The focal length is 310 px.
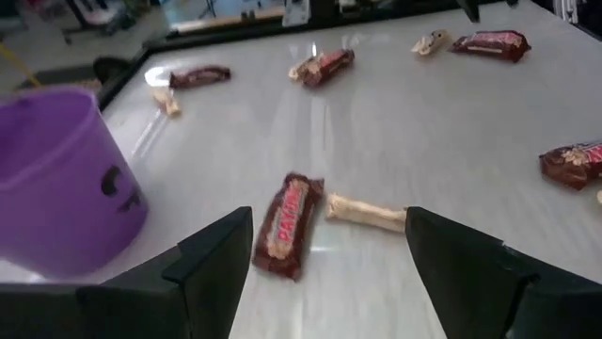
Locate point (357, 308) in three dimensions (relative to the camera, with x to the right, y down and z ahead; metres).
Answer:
(0.038, 0.094, 0.211)

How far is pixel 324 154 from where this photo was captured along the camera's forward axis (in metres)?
0.327

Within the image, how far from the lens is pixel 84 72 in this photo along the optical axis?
289.7 cm

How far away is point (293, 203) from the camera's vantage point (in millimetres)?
254

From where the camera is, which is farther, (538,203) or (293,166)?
(293,166)

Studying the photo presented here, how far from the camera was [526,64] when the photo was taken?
1.260 ft

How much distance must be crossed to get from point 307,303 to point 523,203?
19.2cm

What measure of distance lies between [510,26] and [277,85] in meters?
0.367

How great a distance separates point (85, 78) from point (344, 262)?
11.135 feet

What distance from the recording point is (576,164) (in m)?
0.239

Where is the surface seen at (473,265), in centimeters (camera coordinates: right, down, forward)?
(4.1, 2.2, 7.2)

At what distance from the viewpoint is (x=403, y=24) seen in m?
0.527

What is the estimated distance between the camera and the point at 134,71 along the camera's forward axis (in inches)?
22.19

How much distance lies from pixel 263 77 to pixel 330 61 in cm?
10.9

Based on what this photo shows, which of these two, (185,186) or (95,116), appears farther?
(185,186)

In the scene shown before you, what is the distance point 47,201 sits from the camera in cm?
20.6

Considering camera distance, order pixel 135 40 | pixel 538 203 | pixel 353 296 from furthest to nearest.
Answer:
1. pixel 135 40
2. pixel 538 203
3. pixel 353 296
